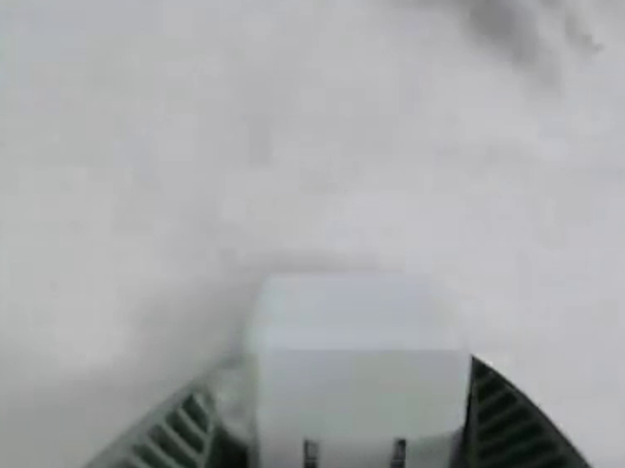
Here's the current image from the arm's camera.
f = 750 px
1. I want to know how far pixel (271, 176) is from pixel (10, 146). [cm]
Roughly 4.2 cm.
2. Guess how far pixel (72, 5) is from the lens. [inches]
4.5 in, roughly.
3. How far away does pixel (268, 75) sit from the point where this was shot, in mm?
It's 120 mm away.
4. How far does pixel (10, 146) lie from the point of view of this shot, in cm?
Estimated at 12.2 cm.
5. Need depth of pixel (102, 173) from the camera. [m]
0.125 m or so.
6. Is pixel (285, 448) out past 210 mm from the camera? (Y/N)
N
